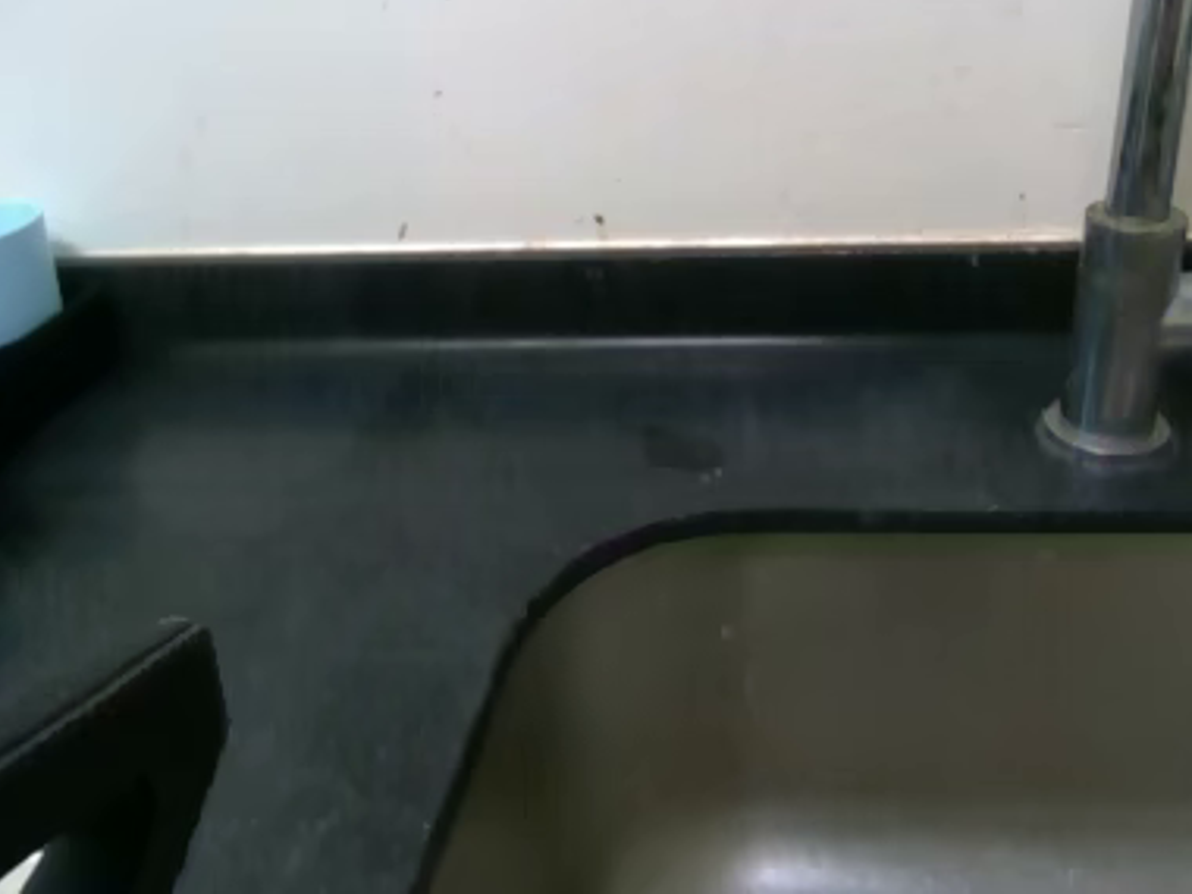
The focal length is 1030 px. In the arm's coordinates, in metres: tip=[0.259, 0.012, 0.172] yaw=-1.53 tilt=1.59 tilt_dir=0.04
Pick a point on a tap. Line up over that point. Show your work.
Tap: pixel (1155, 111)
Spot straight below the gripper: below the image
Error right in the image: about 0.152 m
Error up in the image: about 0.304 m
Image right, in the arm's axes = (cos(yaw), sin(yaw)) = (cos(-1.53), sin(-1.53)) = (0.041, -0.999)
Image up, in the arm's axes = (-sin(yaw), cos(yaw)) = (0.999, 0.041)
Move = error right * image right + error up * image up = 0.152 * (0.041, -0.999) + 0.304 * (0.999, 0.041) = (0.310, -0.139) m
Target = tip + move = (0.259, 0.012) + (0.310, -0.139) = (0.569, -0.127) m
Distance to move = sqrt(0.310^2 + (-0.139)^2) = 0.340 m
Lined up before moving (within 0.02 m)? 0.340 >= 0.02, so no
